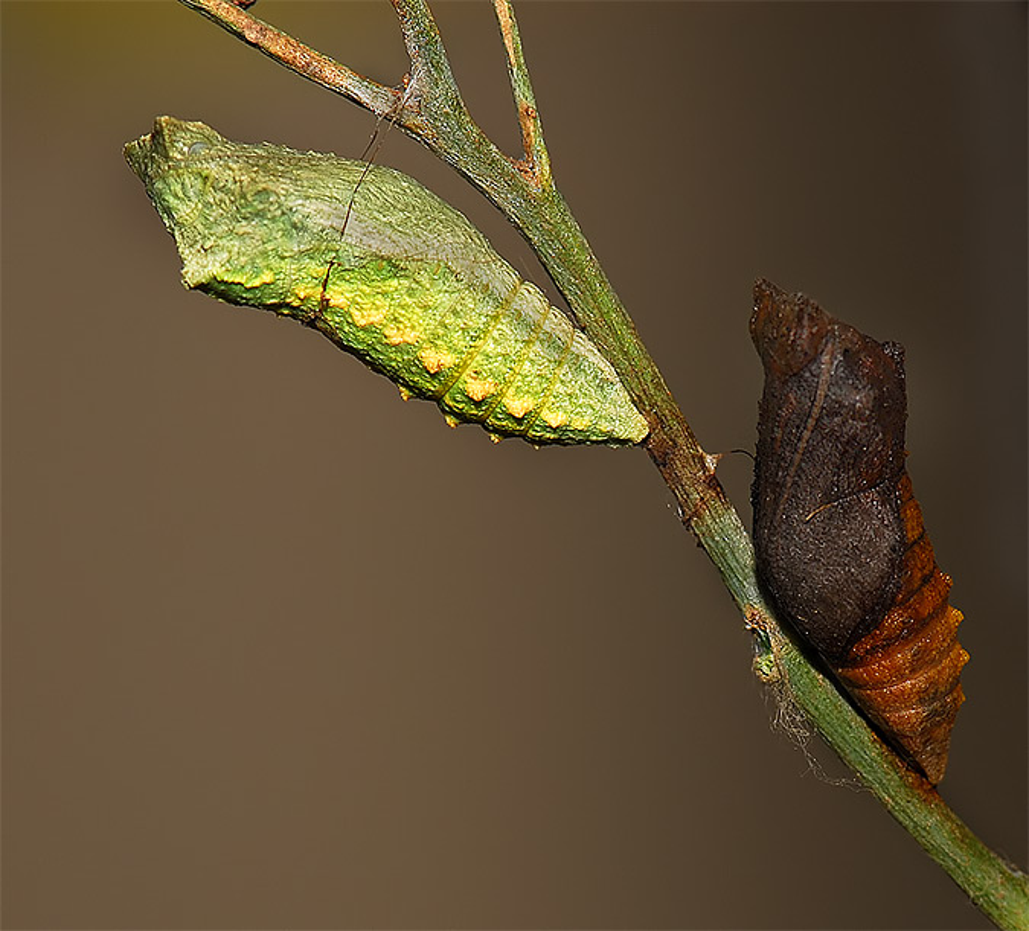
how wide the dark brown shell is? Approx. 0.009 m.
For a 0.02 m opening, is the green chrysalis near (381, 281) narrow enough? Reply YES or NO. YES.
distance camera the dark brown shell Approx. 0.092 m.
